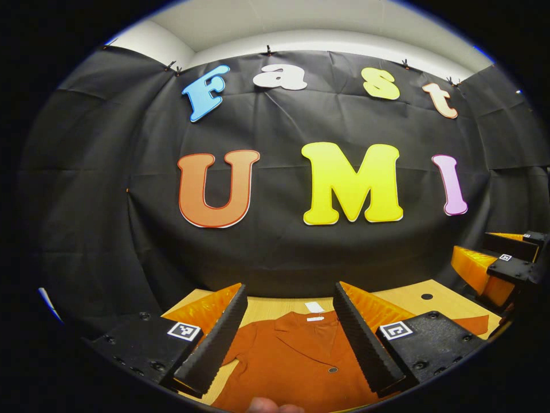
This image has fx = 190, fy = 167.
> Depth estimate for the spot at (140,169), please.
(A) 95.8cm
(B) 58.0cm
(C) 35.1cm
B
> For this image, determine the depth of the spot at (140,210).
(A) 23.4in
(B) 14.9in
A
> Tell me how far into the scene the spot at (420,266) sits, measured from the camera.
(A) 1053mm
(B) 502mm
B
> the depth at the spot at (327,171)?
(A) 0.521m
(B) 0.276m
A
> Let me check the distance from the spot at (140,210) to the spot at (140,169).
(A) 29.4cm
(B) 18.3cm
B
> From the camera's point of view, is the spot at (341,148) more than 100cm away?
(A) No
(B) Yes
A
